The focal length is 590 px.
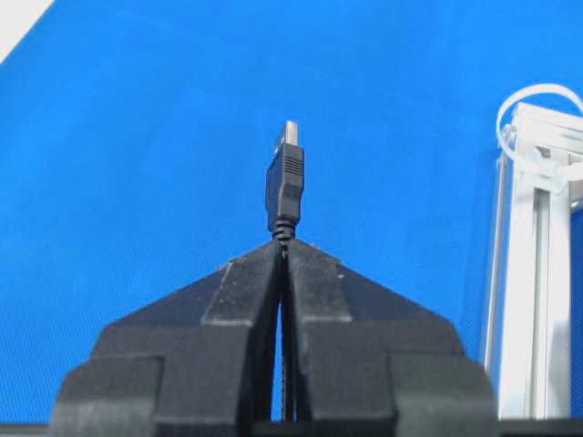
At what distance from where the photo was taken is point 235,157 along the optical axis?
0.326 m

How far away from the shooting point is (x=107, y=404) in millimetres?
73

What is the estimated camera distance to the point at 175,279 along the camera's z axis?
11.03 inches

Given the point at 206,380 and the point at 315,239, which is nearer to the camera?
the point at 206,380

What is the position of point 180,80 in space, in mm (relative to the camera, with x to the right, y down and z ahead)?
(-64, -88, 356)

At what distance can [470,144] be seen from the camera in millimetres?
346

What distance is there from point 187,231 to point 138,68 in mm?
123

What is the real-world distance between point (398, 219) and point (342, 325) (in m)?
0.227

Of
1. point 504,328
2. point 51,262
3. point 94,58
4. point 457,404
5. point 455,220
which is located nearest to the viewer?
point 457,404

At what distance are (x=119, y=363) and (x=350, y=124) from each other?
285mm

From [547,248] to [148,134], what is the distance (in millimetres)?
215

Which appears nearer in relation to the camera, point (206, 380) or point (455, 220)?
point (206, 380)

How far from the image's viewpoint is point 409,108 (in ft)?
1.178

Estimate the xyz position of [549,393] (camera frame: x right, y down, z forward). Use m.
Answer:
(0.105, 0.067, 0.237)

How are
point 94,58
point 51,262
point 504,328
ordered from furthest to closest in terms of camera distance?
point 94,58 > point 51,262 > point 504,328

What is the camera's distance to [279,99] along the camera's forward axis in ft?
1.161

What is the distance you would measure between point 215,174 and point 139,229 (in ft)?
0.169

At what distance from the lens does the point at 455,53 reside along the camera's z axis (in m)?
0.392

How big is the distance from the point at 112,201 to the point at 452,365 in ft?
0.825

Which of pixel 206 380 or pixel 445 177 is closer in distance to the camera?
pixel 206 380

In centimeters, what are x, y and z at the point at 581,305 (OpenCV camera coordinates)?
(14.4, 3.9, 29.0)

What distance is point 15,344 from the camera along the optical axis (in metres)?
0.256

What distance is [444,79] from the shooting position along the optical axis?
376 millimetres
